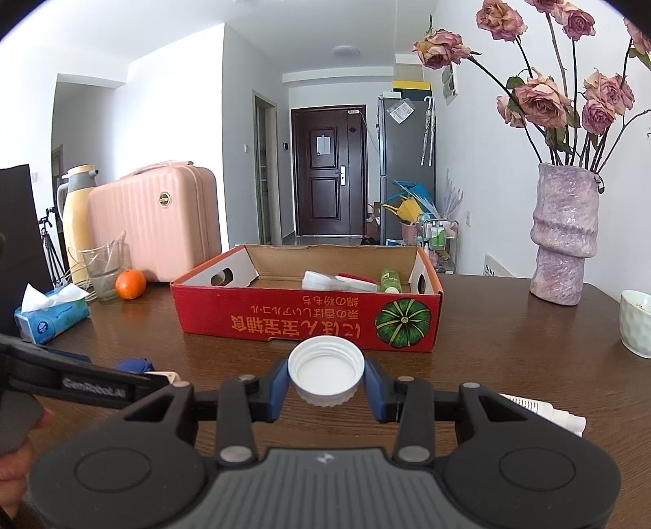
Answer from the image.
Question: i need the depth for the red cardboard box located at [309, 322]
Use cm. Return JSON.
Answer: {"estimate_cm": 33.2}

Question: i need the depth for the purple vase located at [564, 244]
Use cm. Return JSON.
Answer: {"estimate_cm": 37.8}

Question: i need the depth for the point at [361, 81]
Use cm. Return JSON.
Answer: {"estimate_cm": 377.2}

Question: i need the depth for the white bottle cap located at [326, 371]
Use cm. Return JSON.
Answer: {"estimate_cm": 13.6}

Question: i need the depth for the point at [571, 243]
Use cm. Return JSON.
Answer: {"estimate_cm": 36.9}

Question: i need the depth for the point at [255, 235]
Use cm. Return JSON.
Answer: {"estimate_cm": 350.1}

